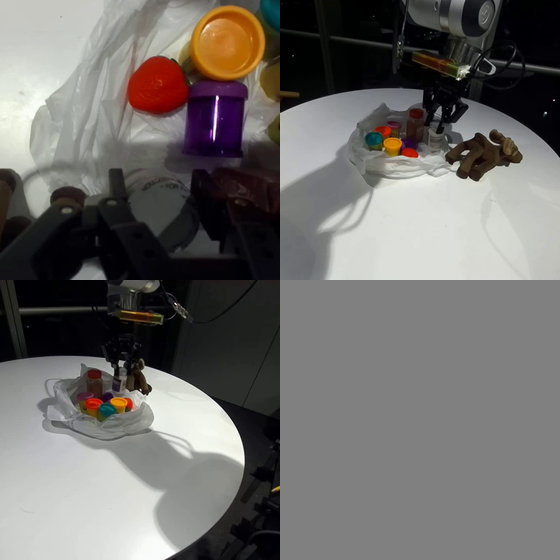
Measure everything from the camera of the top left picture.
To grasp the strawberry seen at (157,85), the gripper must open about four centimetres.
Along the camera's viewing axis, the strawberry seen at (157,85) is twenty-two centimetres out.
